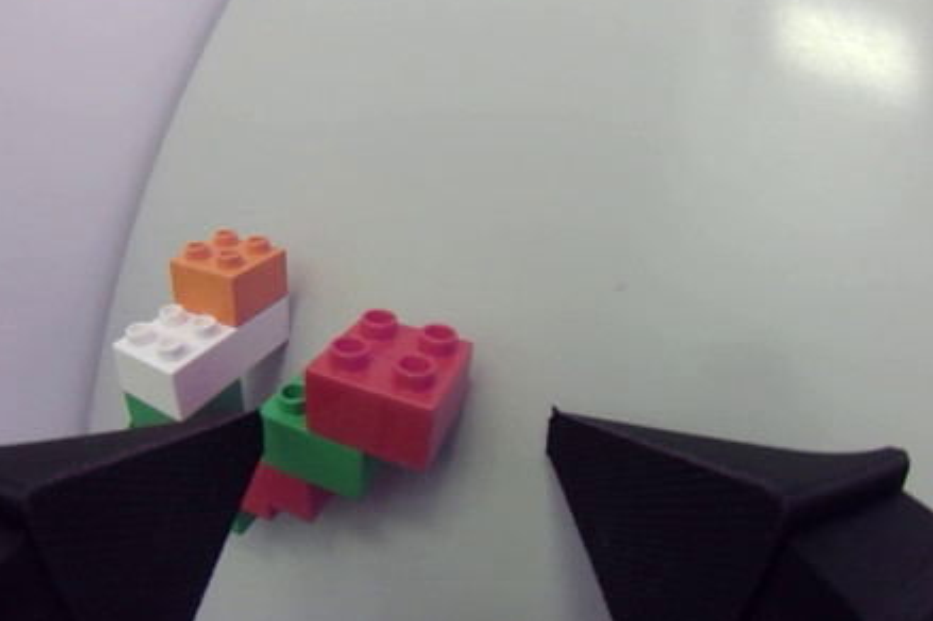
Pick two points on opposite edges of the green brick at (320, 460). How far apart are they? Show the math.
Actual span ≈ 3.3 cm
Edge pixels: (268, 401), (351, 496)
Apparent span = √((351 - 268)² + (496 - 401)²) = 126 px
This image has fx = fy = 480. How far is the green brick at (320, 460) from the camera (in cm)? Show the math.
Depth = focal length · actual span / apparent span = 480 · 3.3 / 126 = 12.6 cm
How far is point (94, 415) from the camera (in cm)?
35.1
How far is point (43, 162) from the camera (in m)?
0.289
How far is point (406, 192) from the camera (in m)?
0.162
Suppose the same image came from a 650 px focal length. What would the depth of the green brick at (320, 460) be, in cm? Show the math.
Depth = focal length · actual span / apparent span = 650 · 3.3 / 126 = 17.0 cm
